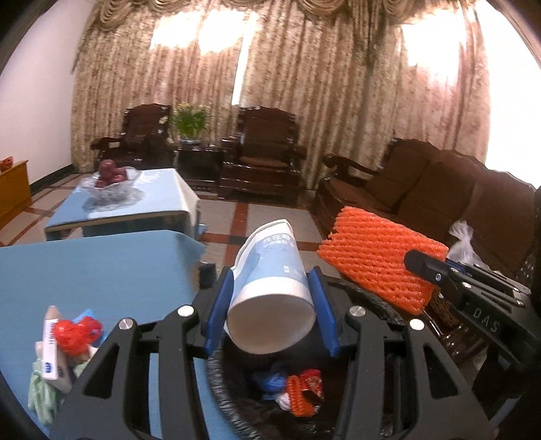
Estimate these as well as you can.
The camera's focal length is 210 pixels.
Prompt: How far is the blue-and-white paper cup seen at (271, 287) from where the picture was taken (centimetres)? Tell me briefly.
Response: Around 9.5 cm.

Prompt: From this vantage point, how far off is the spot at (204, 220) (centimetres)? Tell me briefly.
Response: That's 158.0 cm.

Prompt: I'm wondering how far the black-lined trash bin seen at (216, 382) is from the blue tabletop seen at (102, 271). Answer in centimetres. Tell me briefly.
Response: ~32.3 cm

